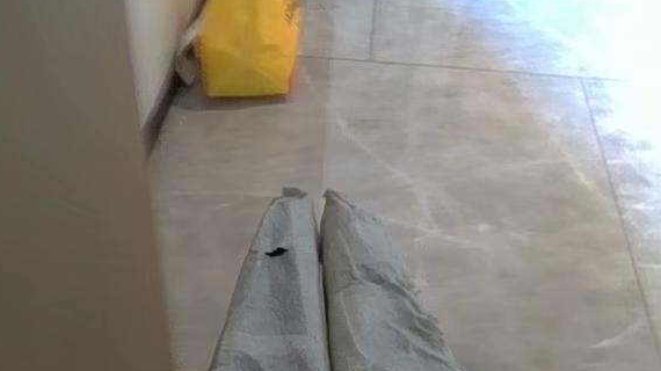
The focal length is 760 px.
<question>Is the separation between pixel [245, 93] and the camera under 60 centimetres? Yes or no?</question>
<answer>no</answer>
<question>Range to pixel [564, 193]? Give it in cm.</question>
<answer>Maybe 128.1 centimetres.</answer>
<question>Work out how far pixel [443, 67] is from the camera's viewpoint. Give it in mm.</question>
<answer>About 1568 millimetres from the camera.</answer>
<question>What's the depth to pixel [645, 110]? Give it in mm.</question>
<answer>Estimated at 1489 millimetres.</answer>
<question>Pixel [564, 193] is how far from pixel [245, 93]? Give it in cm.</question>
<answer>About 57.7 centimetres, straight-line.</answer>
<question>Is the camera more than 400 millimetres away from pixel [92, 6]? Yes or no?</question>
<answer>yes</answer>
